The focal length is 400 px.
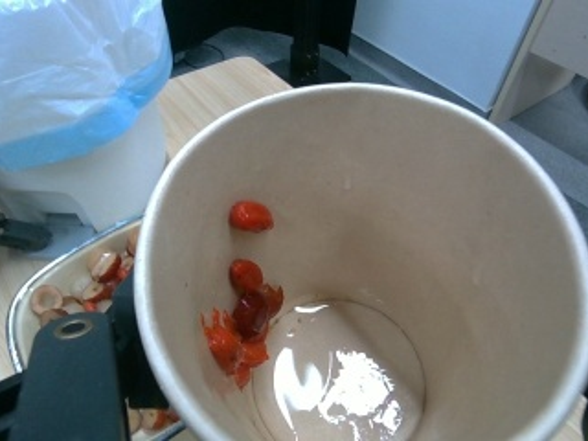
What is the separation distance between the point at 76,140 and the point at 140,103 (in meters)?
0.067

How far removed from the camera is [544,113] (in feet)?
5.309

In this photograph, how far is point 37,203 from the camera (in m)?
0.392

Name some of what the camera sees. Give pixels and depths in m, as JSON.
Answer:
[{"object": "cup", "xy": [388, 267], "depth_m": 0.146}]

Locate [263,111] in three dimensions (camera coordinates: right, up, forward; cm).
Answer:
(-0.7, 2.5, 9.1)

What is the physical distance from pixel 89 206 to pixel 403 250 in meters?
0.359

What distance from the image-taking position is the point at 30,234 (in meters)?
0.384

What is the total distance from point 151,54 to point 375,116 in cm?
30.4

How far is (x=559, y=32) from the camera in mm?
1204

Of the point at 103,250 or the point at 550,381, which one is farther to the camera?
the point at 103,250

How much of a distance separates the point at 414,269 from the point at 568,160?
1625 mm

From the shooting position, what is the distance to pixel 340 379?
5.74 inches

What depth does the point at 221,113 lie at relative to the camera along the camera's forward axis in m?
0.580

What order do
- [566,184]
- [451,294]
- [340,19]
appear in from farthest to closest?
[340,19], [566,184], [451,294]

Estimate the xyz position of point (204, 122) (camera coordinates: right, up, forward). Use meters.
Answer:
(-0.126, 0.139, 0.566)

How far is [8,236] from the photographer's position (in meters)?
0.372

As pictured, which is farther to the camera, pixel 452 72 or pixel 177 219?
pixel 452 72

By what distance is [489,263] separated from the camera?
0.303 feet
